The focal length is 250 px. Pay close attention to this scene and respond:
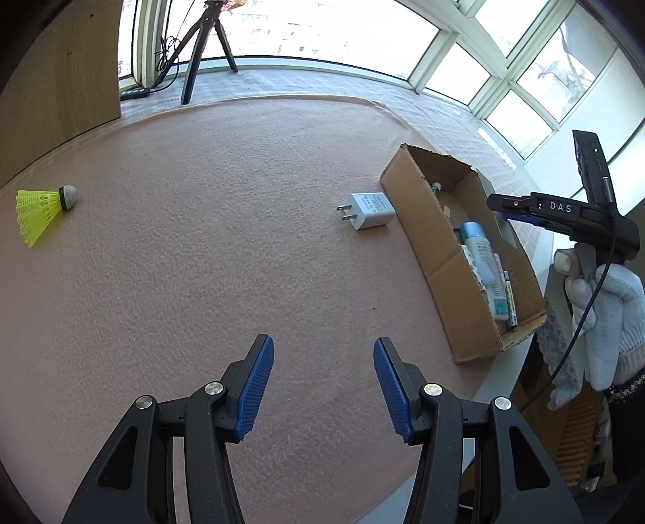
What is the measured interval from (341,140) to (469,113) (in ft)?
4.439

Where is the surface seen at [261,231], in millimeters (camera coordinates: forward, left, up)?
(219, 57, 40)

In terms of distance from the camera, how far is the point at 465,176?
33.9cm

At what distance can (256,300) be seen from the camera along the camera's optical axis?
190 millimetres

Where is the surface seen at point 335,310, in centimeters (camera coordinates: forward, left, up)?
(20.9, -1.0, -3.0)

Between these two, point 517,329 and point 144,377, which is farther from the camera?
point 517,329

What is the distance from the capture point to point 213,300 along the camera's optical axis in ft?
0.585

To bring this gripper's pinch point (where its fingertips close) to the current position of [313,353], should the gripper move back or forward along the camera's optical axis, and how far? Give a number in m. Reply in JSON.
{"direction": "forward", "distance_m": 0.055}

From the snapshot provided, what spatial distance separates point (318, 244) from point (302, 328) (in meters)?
0.083

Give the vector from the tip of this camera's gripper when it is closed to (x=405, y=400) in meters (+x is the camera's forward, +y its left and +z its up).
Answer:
(-0.057, -0.028, -0.008)

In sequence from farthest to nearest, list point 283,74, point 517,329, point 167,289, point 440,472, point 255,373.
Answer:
point 283,74 > point 517,329 > point 167,289 > point 255,373 > point 440,472

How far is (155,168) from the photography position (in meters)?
0.211

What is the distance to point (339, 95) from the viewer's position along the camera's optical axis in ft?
1.362

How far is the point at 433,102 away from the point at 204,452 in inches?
44.21

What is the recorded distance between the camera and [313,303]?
8.07 inches

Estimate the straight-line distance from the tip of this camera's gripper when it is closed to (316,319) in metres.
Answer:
0.069

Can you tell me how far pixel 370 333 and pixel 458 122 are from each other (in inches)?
38.40

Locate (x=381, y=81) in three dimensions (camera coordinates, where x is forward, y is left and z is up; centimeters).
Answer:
(63.5, -19.6, 65.3)

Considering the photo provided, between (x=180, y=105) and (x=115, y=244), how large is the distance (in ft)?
0.883

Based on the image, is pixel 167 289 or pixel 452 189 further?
pixel 452 189

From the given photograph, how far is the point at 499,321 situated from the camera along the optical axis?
269 millimetres

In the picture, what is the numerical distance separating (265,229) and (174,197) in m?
0.102

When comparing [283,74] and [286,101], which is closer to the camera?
[286,101]

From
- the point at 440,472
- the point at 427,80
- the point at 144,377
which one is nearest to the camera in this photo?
the point at 440,472

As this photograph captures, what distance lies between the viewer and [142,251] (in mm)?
172

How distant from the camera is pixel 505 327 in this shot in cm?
26.9

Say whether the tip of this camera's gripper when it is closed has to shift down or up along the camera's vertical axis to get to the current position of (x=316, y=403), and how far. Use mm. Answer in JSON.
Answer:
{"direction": "down", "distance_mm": 61}
